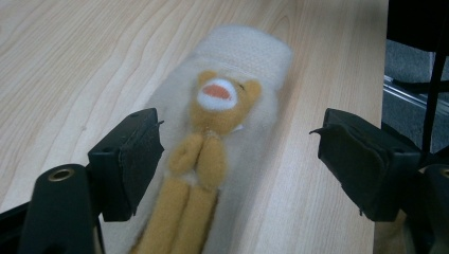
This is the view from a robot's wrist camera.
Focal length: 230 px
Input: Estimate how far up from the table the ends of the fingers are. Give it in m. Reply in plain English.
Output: The drop is 0.073m.
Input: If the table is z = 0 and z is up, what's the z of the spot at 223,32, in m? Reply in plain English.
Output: Its height is 0.035m.
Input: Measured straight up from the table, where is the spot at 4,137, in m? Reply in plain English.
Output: Its height is 0.000m.
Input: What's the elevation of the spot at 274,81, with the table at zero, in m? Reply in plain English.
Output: Its height is 0.038m.
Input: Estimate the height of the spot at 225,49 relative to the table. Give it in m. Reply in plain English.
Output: It's 0.039m up.
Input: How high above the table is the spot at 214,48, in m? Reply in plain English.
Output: Its height is 0.038m.
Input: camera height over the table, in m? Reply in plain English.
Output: It's 0.173m up.
